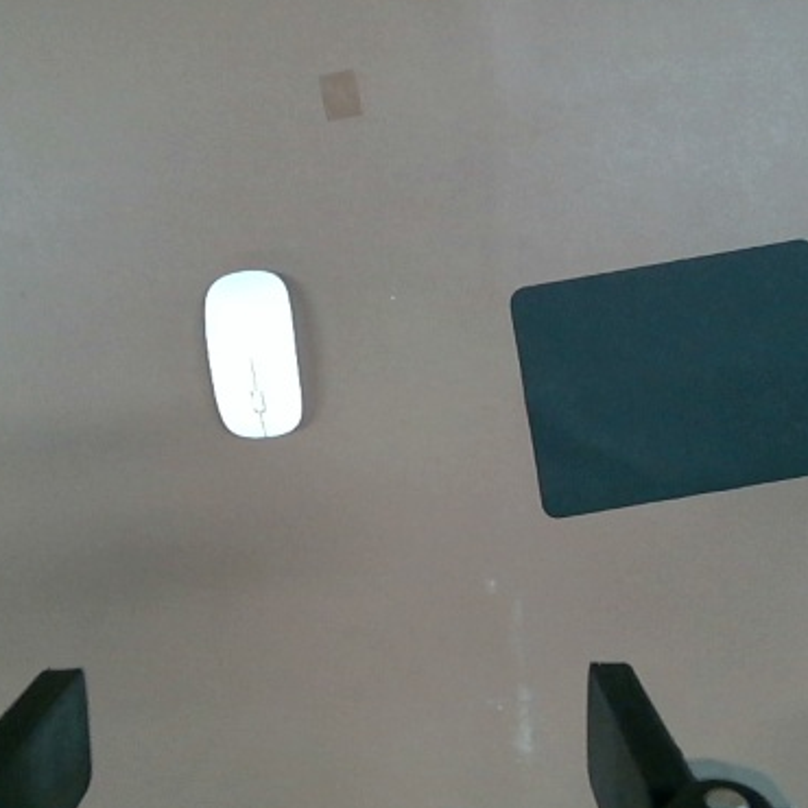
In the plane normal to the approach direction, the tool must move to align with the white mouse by 87 mm left and 44 mm up.
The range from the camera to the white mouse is 564 mm.
